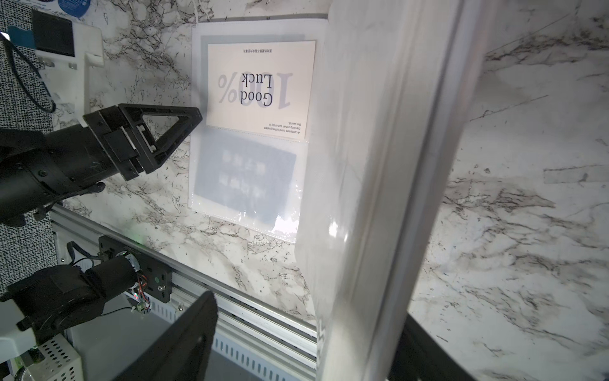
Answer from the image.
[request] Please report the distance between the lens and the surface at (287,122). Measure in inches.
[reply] 10.0
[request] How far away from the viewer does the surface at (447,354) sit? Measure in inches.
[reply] 2.4
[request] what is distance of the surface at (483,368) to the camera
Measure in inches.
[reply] 8.8
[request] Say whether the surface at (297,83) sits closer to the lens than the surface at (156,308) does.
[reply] Yes
